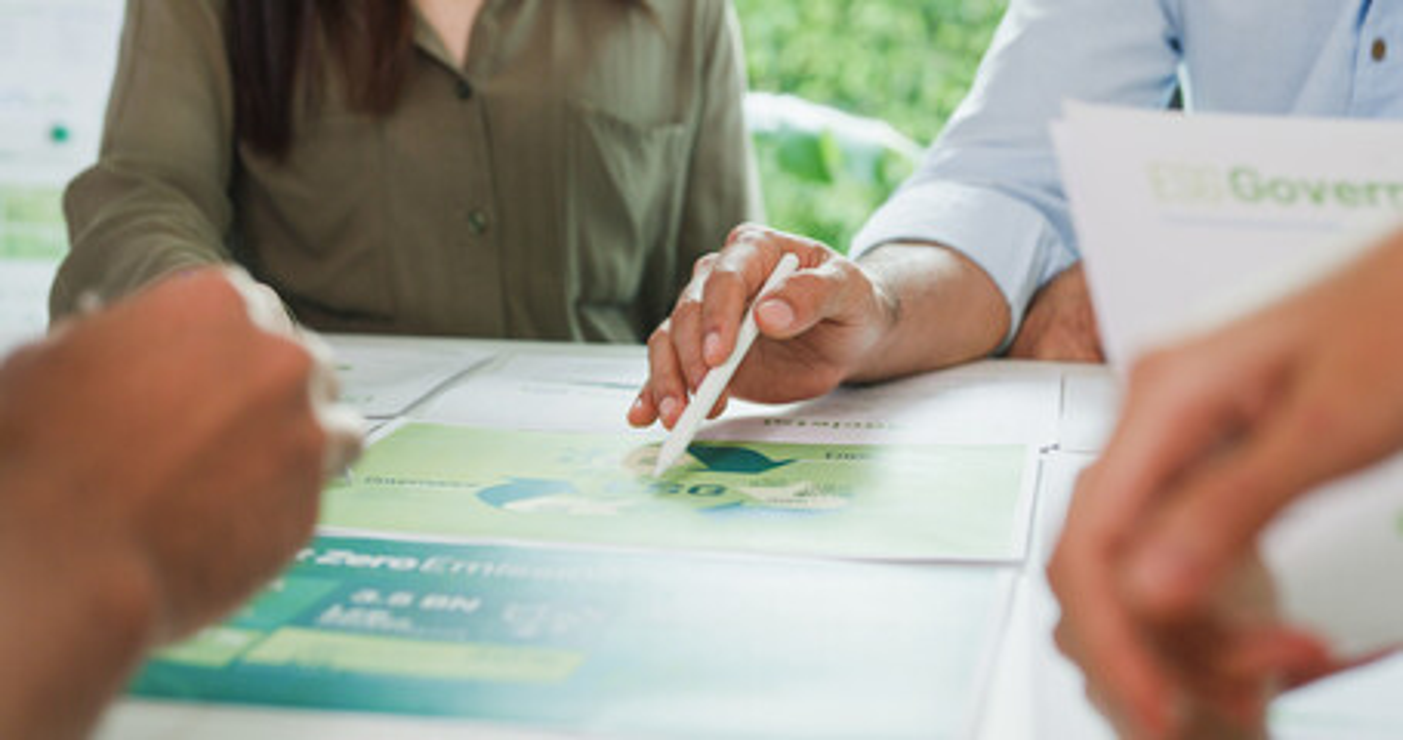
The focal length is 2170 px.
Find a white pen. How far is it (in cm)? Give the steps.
Position in the image: (720, 377)
Edge pixels: (658, 476), (794, 257)
Size in the image = √((794 − 658)² + (476 − 257)²) = 258 px
Physical size ≈ 11.9 cm
Depth = focal length × physical size / size in the image = 2170 × 11.9 / 258 = 100.1 cm
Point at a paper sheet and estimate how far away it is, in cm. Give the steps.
Position in the image: (695, 497)
Edge pixels: (337, 485), (1028, 504)
Size in the image = √((1028 − 337)² + (504 − 485)²) = 691 px
Physical size ≈ 29.7 cm
Depth = focal length × physical size / size in the image = 2170 × 29.7 / 691 = 93.3 cm
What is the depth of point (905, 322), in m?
1.161
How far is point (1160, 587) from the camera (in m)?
0.625
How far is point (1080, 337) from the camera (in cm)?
128.0
